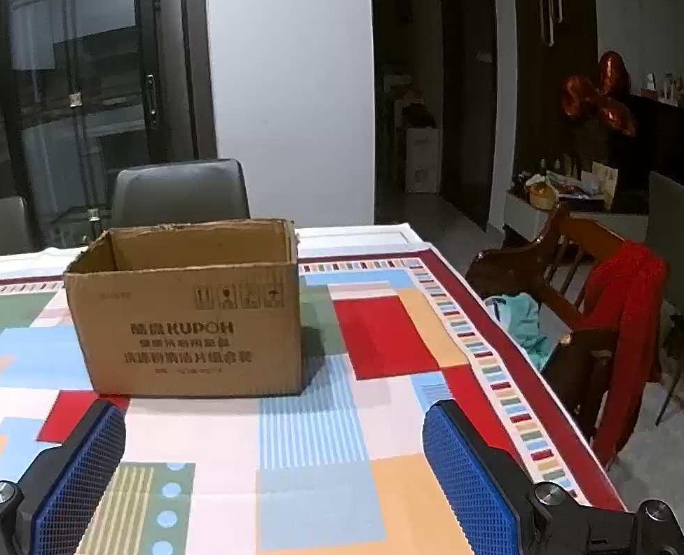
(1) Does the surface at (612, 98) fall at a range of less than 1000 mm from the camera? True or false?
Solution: False
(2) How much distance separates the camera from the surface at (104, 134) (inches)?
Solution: Somewhere near 57.4 in.
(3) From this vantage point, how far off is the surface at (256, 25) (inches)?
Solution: Estimated at 50.9 in.
